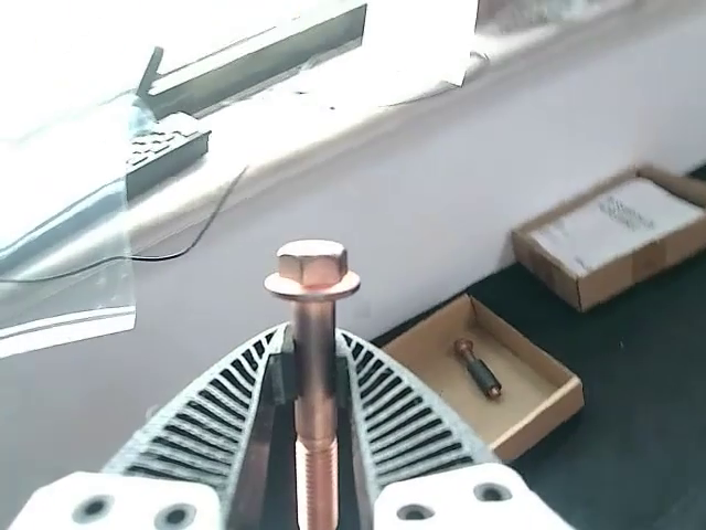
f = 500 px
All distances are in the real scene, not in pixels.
The point at [634, 383] lies at a distance from the point at [368, 228] of about 11.4 in.
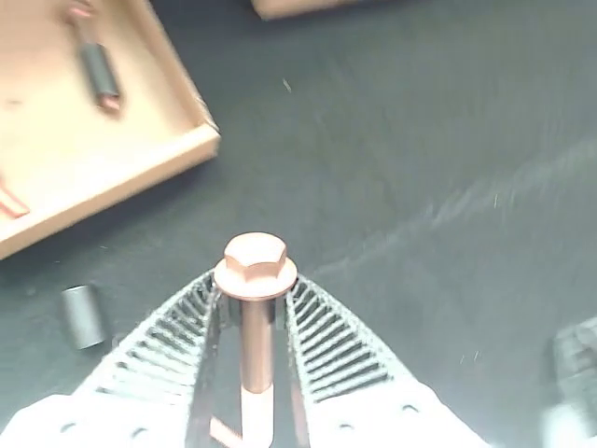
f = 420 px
The point at [546, 182] lies at a distance from the loose sleeve at [85, 316] of about 13.8 in.
